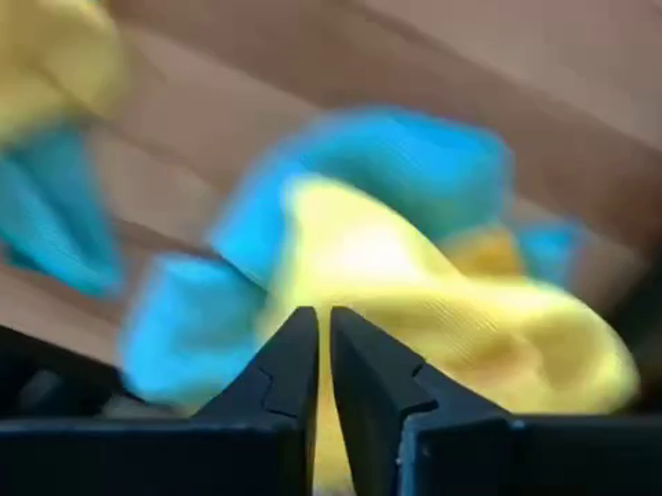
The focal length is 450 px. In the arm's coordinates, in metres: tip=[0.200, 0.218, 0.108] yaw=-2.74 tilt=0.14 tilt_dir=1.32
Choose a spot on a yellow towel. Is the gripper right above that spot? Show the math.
Yellow towel: pixel (499, 328)
Where the gripper would land: (330, 226)
Error right in the picture ≈ 0.060 m
Error up in the picture ≈ -0.029 m
Picture right, in the arm's axes = (cos(yaw), sin(yaw)) = (cos(-2.74), sin(-2.74)) = (-0.920, -0.391)
Picture up, in the arm's axes = (-sin(yaw), cos(yaw)) = (0.391, -0.920)
Move = error right × picture right + error up × picture up = 0.060 × (-0.920, -0.391) + (-0.029) × (0.391, -0.920) = (-0.067, 0.003) m
Goal = tip + move = (0.200, 0.218) + (-0.067, 0.003) = (0.133, 0.221) m
Length of the move = √((-0.067)² + 0.003²) = 0.067 m
Lined up (within 0.02 m)? 0.067 ≥ 0.02, so no
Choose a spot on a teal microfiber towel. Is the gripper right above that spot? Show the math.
Teal microfiber towel: pixel (24, 194)
Where the gripper would land: (330, 226)
Error right in the picture ≈ -0.140 m
Error up in the picture ≈ -0.006 m, ignoring height (the point only appears above the landing spot because of the viewpoint)
Picture right, in the arm's axes = (cos(yaw), sin(yaw)) = (cos(-2.74), sin(-2.74)) = (-0.920, -0.391)
Picture up, in the arm's axes = (-sin(yaw), cos(yaw)) = (0.391, -0.920)
Move = error right × picture right + error up × picture up = -0.140 × (-0.920, -0.391) + (-0.006) × (0.391, -0.920) = (0.126, 0.060) m
Goal = tip + move = (0.200, 0.218) + (0.126, 0.060) = (0.326, 0.278) m
Length of the move = √(0.126² + 0.060²) = 0.140 m
Lined up (within 0.02 m)? 0.140 ≥ 0.02, so no
